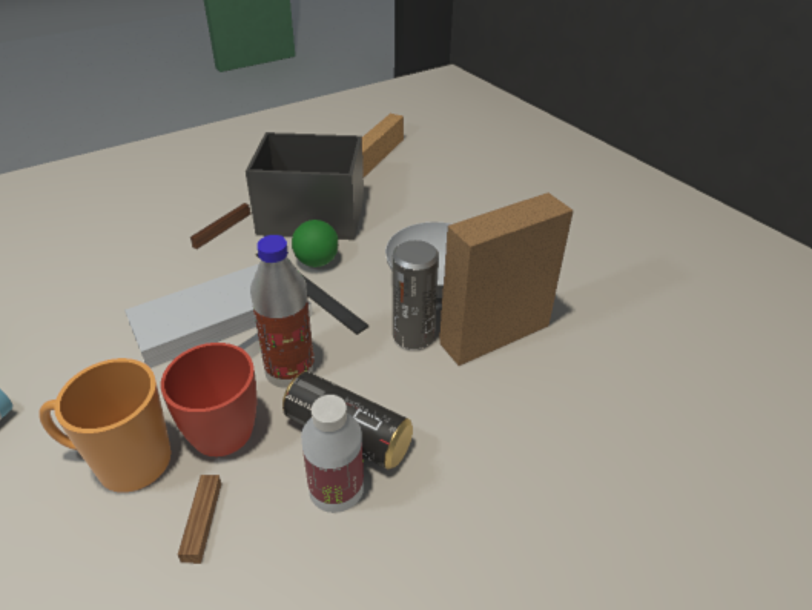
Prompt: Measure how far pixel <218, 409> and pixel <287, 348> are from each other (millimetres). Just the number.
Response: 113

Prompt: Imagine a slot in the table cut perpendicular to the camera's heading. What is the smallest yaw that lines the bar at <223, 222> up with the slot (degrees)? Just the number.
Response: 57

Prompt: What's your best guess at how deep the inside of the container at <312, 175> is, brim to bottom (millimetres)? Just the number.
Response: 108

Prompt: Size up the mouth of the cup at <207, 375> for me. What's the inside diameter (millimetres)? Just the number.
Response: 82

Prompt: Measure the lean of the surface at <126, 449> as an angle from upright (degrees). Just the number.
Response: 4

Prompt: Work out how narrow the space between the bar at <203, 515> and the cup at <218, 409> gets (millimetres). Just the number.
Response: 25

